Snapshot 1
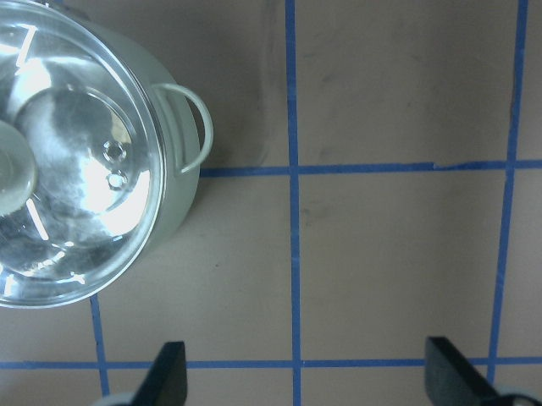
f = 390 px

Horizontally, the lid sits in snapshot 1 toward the left.
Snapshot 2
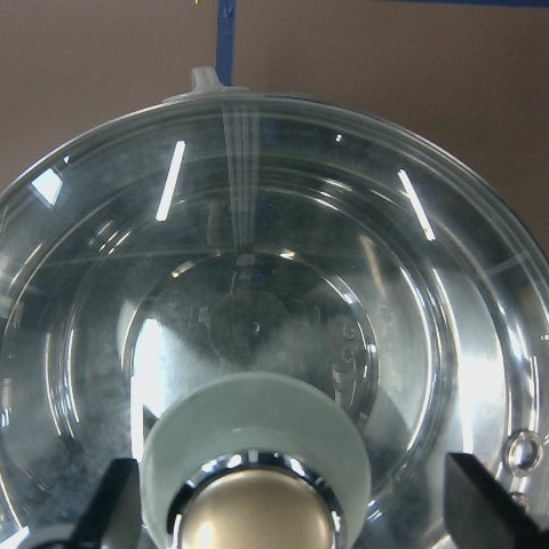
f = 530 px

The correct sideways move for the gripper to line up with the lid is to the right.
